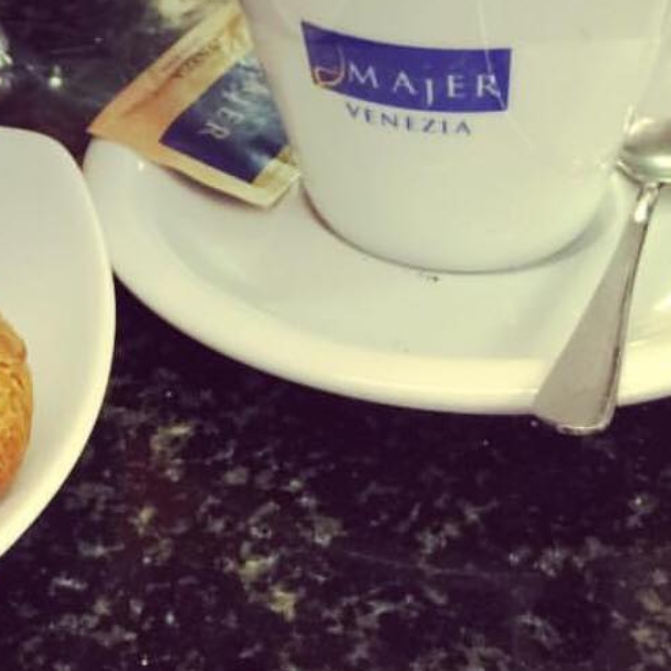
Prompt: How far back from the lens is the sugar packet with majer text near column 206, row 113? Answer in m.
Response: Estimated at 0.540 metres.

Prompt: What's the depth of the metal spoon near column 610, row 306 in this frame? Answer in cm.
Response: The metal spoon near column 610, row 306 sits about 46.9 centimetres away.

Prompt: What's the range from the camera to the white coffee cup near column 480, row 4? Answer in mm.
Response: It's roughly 462 millimetres from the lens.

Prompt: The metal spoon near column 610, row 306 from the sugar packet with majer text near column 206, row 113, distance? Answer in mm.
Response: Best guess: 101 millimetres.

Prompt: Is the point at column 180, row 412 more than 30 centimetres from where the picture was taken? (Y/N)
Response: Y

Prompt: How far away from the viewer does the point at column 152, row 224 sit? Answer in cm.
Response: The depth is 51.0 centimetres.

